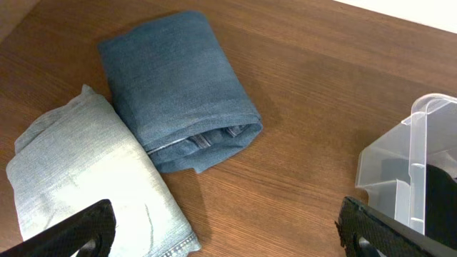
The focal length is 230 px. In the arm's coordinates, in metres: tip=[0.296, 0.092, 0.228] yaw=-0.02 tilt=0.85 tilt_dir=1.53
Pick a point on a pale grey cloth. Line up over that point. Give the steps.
Pale grey cloth: pixel (80, 164)
Going straight down, the gripper lands at: (223, 221)
Error right in the picture ~ -0.179 m
Error up in the picture ~ 0.063 m
Picture right, in the arm's axes = (cos(yaw), sin(yaw)) = (cos(-0.02), sin(-0.02)) = (1.000, -0.020)
Picture up, in the arm's axes = (-sin(yaw), cos(yaw)) = (0.020, 1.000)
Move = error right * picture right + error up * picture up = -0.179 * (1.000, -0.020) + 0.063 * (0.020, 1.000) = (-0.178, 0.067) m
New position = tip + move = (0.296, 0.092) + (-0.178, 0.067) = (0.118, 0.159) m
Distance to move = sqrt((-0.178)**2 + 0.067**2) = 0.190 m
Lined up before moving (within 0.02 m)? 0.190 >= 0.02, so no
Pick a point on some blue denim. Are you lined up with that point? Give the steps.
Blue denim: pixel (184, 107)
Going straight down, the gripper lands at: (223, 221)
Error right in the picture ~ -0.055 m
Error up in the picture ~ 0.143 m
Picture right, in the arm's axes = (cos(yaw), sin(yaw)) = (cos(-0.02), sin(-0.02)) = (1.000, -0.020)
Picture up, in the arm's axes = (-sin(yaw), cos(yaw)) = (0.020, 1.000)
Move = error right * picture right + error up * picture up = -0.055 * (1.000, -0.020) + 0.143 * (0.020, 1.000) = (-0.052, 0.144) m
New position = tip + move = (0.296, 0.092) + (-0.052, 0.144) = (0.244, 0.236) m
Distance to move = sqrt((-0.052)**2 + 0.144**2) = 0.153 m
Lined up (within 0.02 m)? 0.153 >= 0.02, so no
